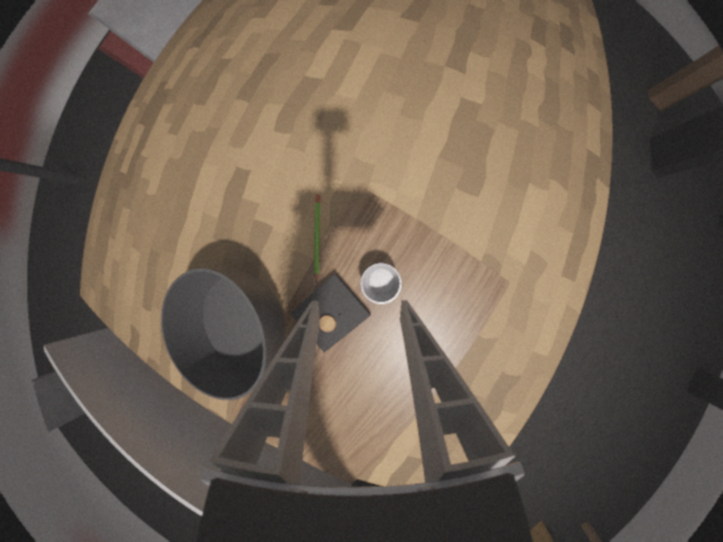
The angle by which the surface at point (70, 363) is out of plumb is 0°.
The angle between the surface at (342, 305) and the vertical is 90°.
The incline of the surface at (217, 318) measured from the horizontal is 0°.
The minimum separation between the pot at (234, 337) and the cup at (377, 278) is 5 in.
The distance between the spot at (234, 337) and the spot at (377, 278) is 10 in.
